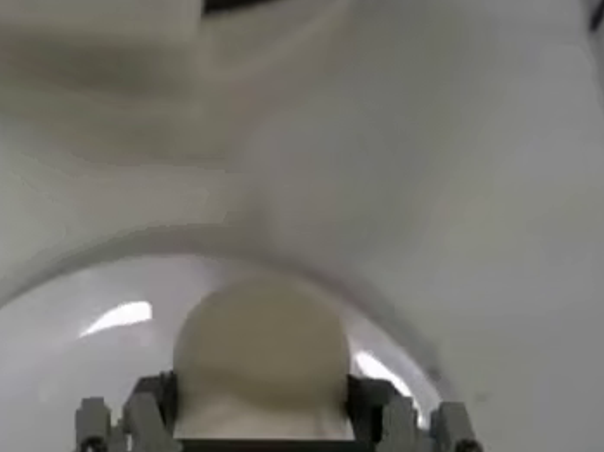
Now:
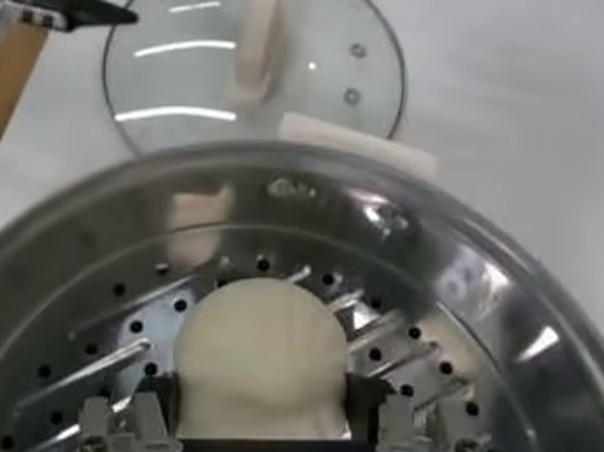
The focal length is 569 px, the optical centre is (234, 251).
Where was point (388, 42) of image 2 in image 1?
out of view
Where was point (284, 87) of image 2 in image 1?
out of view
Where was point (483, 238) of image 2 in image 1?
moved
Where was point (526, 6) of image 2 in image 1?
out of view
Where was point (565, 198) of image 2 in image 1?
out of view
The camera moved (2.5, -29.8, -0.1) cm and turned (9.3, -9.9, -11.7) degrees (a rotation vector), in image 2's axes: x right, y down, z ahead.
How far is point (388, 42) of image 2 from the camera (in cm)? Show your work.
Match in image 1: out of view, so can't triangulate
Depth by eye ≈ 53.8 cm
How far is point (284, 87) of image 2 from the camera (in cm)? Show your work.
Match in image 1: out of view, so can't triangulate
Depth by eye ≈ 51.5 cm
